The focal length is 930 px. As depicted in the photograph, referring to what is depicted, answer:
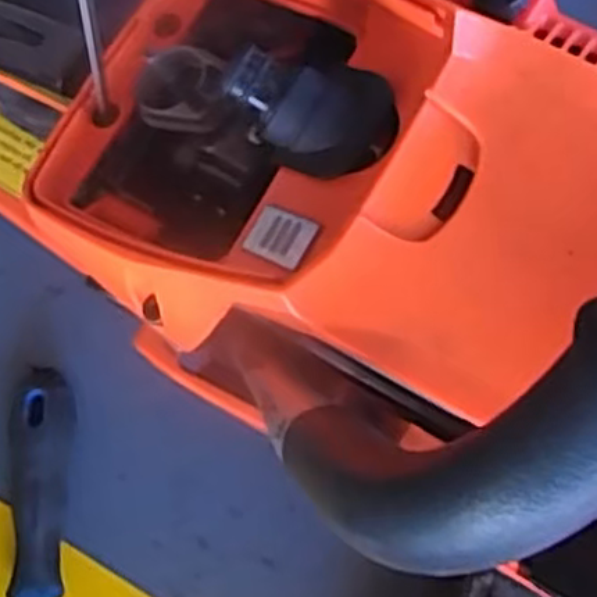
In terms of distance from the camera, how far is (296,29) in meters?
0.33

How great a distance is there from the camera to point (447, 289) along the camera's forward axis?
232mm

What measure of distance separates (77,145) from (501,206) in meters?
0.14

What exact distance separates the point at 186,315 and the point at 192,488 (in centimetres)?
18.7

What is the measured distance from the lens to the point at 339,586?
42.2cm

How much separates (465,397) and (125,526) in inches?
9.63

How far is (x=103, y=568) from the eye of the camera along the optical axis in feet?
1.40

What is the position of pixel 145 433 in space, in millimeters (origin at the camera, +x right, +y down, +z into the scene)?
(-71, 61, 437)

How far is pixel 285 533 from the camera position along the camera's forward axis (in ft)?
1.40

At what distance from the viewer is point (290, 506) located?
42.8 centimetres

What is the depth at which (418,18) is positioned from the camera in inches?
9.87

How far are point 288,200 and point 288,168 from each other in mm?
10

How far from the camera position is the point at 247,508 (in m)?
0.43

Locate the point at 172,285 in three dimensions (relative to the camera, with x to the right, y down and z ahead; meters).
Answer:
(-0.035, -0.004, 0.259)

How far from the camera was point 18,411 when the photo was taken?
1.403ft

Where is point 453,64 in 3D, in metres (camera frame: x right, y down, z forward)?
(0.040, -0.061, 0.237)
